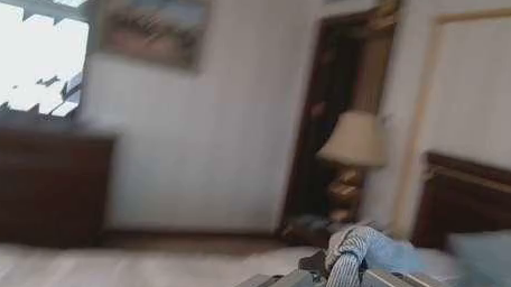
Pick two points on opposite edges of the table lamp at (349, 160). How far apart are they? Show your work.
Physical size: about 61.6 cm
Edge pixels: (329, 197), (374, 116)
Apparent size = sqrt((374 - 329)^2 + (197 - 116)^2) = 93 px
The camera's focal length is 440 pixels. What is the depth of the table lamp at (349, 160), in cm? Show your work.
Distance from the camera = focal length * physical size / apparent size = 440 * 61.6 / 93 = 291.4 cm
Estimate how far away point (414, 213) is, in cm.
263.5
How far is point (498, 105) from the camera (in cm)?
225.7
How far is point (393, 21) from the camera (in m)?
3.036
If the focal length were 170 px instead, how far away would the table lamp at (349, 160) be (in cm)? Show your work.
Distance from the camera = focal length * physical size / apparent size = 170 * 61.6 / 93 = 112.6 cm
